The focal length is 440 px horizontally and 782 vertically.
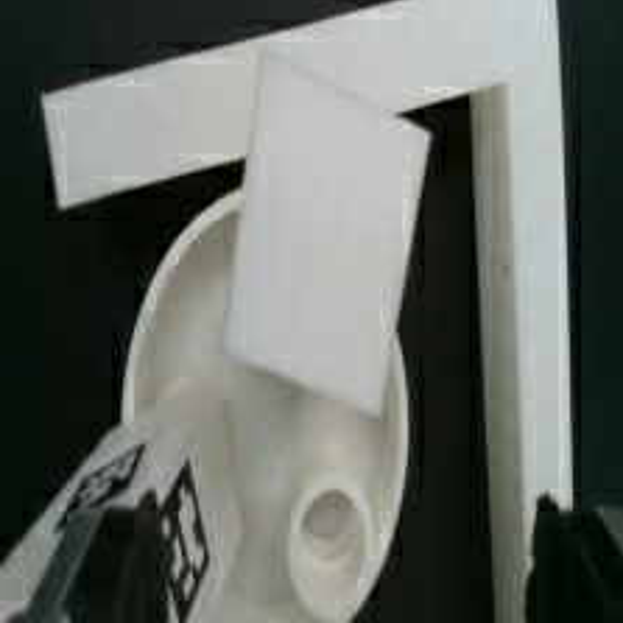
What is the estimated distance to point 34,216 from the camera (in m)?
0.172

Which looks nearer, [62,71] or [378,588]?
[62,71]

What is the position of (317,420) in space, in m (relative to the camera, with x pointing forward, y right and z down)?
(0.184, 0.002, 0.026)

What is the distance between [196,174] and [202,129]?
0.033 meters

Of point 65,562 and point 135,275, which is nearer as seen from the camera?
point 65,562

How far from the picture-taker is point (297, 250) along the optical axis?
0.090 meters

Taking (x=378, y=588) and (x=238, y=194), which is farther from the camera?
(x=378, y=588)

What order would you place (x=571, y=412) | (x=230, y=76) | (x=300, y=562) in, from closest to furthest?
(x=230, y=76) → (x=300, y=562) → (x=571, y=412)

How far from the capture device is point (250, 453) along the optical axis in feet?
0.599

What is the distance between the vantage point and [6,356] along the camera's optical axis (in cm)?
17.7

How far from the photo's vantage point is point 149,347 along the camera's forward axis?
0.549 ft

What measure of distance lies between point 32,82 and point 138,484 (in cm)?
10.7

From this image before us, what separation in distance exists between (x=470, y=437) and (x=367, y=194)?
0.133 m

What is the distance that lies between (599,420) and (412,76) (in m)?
0.135

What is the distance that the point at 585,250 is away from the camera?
0.637ft

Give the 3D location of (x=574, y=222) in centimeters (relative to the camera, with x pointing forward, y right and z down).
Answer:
(19.2, 11.5, -2.2)

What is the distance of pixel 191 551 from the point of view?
0.422 feet

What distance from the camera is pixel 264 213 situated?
0.089 meters

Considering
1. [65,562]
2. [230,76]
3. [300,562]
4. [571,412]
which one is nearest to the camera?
[65,562]

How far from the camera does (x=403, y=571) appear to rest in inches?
8.03

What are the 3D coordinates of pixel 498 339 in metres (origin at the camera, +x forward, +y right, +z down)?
(0.178, 0.076, 0.006)

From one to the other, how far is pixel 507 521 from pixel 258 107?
0.507 feet
